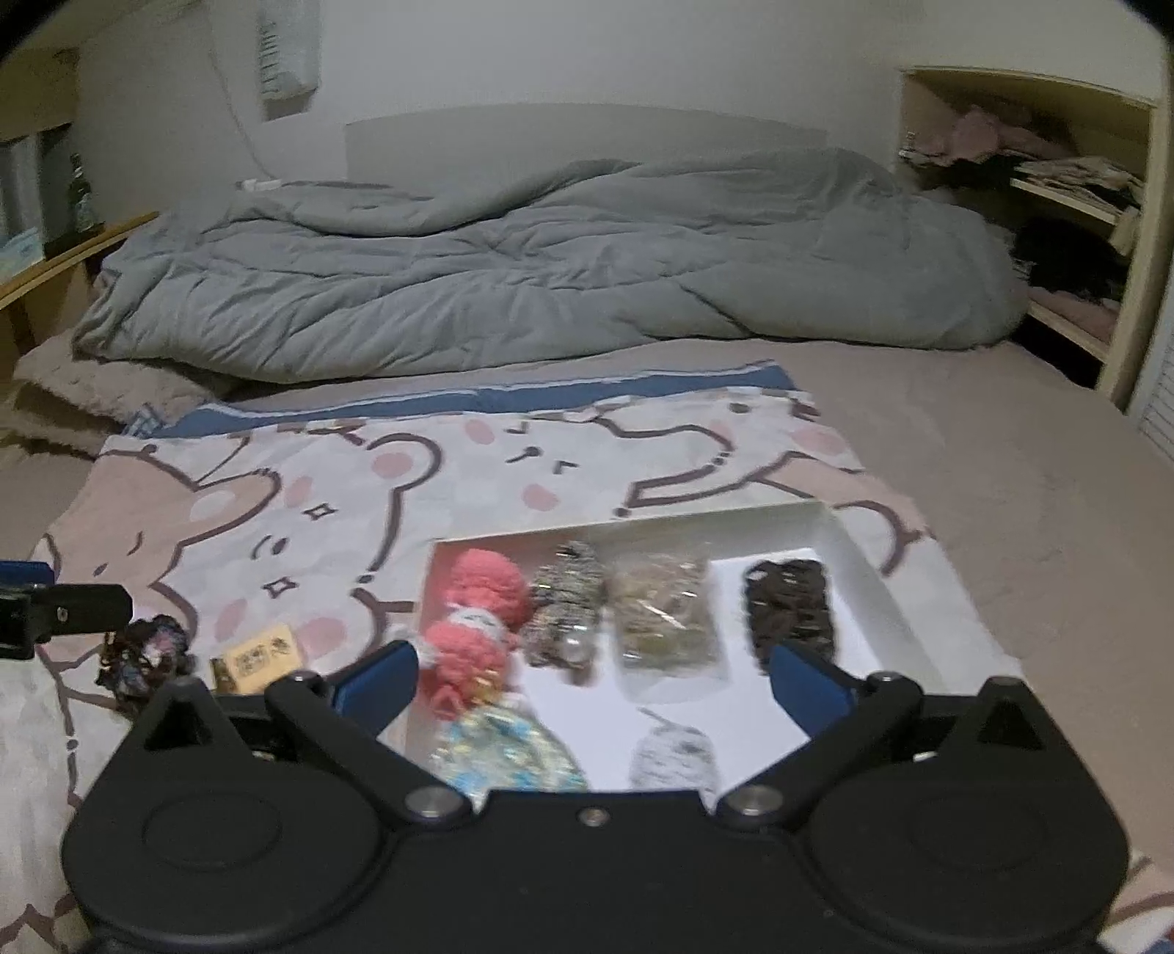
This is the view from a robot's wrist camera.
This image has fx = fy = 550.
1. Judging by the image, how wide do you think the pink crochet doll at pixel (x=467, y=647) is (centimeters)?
5.2
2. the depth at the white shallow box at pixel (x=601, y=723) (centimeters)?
32.4
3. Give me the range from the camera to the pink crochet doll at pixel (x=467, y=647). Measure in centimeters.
31.1
